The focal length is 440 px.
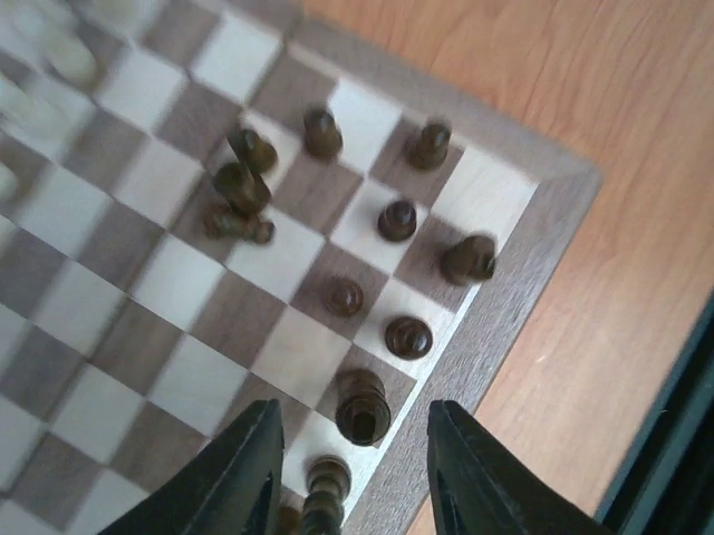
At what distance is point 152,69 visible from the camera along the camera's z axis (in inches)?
7.34

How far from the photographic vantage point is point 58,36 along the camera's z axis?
169 mm

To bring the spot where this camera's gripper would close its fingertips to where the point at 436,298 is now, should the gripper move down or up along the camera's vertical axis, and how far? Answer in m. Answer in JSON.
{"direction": "up", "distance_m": 0.023}

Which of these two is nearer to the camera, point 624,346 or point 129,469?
point 129,469

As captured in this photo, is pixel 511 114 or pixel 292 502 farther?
pixel 511 114

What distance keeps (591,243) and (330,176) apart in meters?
0.123

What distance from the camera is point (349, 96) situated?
0.599 feet

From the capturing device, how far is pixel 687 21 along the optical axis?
208mm

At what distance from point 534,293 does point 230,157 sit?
5.37 inches

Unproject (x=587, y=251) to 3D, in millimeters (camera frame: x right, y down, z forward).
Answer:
(108, -8, 199)

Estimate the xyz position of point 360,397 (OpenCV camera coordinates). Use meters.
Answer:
(0.002, 0.036, 0.124)

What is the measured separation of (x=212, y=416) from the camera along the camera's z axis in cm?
17.3

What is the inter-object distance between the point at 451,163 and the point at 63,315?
0.563 ft

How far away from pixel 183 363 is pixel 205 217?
59 millimetres

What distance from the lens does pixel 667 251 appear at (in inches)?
7.79

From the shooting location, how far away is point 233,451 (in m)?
0.068

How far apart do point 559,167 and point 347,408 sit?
0.131 m

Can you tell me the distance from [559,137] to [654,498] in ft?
0.581

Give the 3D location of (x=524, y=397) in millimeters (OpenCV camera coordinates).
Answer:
(77, 57, 194)

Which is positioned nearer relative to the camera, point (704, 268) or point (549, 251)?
point (549, 251)

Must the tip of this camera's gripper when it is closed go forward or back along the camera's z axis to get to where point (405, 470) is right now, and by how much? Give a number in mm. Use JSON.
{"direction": "forward", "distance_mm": 74}

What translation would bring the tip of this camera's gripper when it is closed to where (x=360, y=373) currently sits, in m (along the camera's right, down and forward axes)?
(0.002, 0.007, 0.078)

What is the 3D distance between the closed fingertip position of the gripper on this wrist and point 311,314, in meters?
0.083

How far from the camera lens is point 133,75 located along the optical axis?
7.34 inches

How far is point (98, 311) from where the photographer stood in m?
0.177
